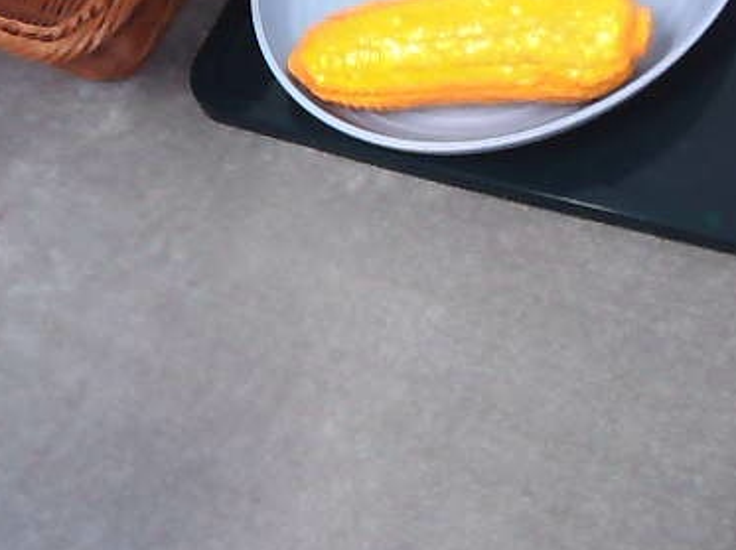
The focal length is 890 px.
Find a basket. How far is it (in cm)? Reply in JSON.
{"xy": [30, 0], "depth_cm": 45.3}
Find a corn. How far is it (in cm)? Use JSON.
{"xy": [557, 34], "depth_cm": 31.4}
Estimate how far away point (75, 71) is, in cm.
42.8
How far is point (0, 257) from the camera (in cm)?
41.9
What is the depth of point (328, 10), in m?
0.393
